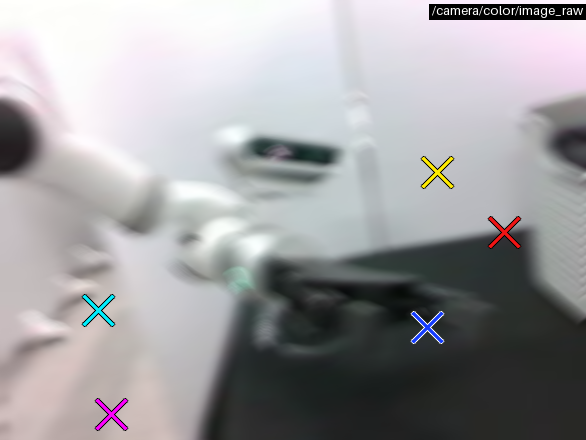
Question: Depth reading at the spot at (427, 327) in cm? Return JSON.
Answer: {"result_cm": 59}

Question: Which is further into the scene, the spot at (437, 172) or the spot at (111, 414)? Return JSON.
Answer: {"result": "spot at (111, 414)"}

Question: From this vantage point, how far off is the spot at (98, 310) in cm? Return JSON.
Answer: {"result_cm": 261}

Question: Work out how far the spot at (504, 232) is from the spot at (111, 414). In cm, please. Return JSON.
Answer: {"result_cm": 155}

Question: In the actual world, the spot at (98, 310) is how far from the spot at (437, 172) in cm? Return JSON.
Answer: {"result_cm": 224}

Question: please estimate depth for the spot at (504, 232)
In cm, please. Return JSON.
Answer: {"result_cm": 76}

